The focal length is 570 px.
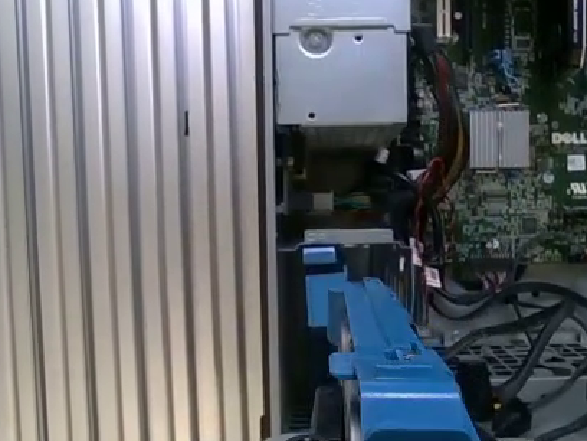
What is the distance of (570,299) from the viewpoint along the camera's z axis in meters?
0.420

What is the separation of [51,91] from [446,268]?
13.34 inches

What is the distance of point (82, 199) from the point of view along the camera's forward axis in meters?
0.469

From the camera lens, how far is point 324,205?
1.115 ft

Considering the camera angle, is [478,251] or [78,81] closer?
[478,251]

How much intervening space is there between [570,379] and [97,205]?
366 millimetres

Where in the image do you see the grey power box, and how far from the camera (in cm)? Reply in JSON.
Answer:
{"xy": [338, 15], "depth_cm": 27.4}

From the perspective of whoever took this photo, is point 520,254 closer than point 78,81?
Yes

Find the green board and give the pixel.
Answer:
(569, 78)

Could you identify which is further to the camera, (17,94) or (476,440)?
(17,94)

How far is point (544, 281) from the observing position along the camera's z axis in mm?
420

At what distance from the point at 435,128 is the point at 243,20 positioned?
17.4 cm

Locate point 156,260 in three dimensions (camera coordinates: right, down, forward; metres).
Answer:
(-0.108, 0.032, 0.462)

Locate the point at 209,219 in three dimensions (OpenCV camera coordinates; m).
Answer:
(-0.066, 0.000, 0.460)

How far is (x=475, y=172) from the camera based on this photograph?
0.417 meters

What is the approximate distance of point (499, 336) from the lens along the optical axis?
417 millimetres

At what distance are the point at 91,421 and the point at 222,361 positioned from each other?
4.61 inches

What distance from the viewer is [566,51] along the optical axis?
351 mm

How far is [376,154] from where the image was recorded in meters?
0.364
